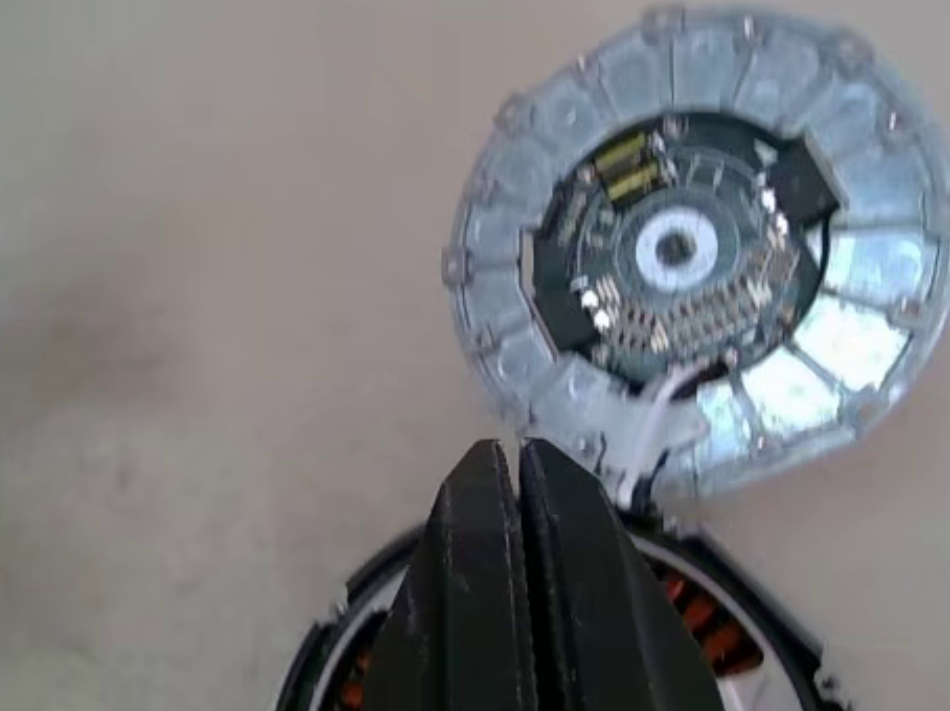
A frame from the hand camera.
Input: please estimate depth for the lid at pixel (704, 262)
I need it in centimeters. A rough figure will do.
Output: About 14 cm.
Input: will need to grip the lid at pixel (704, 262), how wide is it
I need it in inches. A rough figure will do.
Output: 3 in or so.
